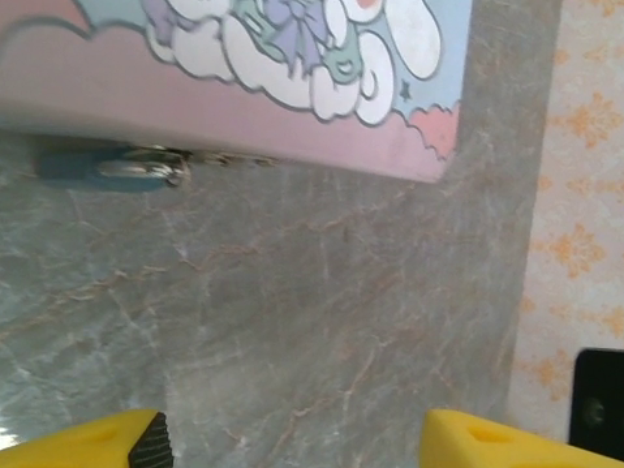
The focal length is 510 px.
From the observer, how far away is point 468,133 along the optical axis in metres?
0.376

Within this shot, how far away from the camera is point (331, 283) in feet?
0.839

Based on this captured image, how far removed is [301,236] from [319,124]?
0.125 meters

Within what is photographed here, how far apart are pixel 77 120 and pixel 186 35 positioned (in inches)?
0.89

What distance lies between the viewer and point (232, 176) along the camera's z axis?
0.632 ft

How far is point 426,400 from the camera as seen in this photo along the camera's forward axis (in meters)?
0.374

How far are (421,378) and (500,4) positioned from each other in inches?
11.28

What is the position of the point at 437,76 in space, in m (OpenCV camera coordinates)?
(0.036, -0.045, 0.150)

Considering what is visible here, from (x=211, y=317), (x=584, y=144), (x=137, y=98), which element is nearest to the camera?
(x=137, y=98)

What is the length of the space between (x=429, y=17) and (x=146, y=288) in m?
0.118

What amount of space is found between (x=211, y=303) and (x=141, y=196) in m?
0.051

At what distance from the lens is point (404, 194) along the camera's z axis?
30.8 centimetres

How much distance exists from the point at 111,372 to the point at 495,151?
1.187ft

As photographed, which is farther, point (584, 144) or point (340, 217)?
point (584, 144)

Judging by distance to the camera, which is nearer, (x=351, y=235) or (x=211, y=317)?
(x=211, y=317)

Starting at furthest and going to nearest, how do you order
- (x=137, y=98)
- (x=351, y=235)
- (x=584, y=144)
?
(x=584, y=144) > (x=351, y=235) > (x=137, y=98)

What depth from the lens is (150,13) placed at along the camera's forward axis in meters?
0.072

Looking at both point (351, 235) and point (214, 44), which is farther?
point (351, 235)

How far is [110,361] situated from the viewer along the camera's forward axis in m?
0.158

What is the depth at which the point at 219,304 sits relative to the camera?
0.194m

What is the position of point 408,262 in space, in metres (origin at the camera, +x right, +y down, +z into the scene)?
(0.060, 0.018, 0.322)

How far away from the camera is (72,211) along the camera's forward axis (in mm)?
143

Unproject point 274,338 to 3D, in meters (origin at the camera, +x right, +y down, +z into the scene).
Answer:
(-0.017, 0.046, 0.224)
